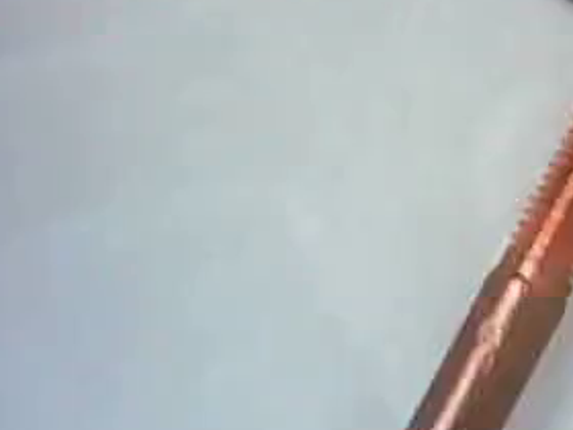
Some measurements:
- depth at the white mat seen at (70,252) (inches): 8.4
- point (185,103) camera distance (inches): 8.4
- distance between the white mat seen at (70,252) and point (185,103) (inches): 1.6
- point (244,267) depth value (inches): 8.3
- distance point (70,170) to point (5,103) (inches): 0.8
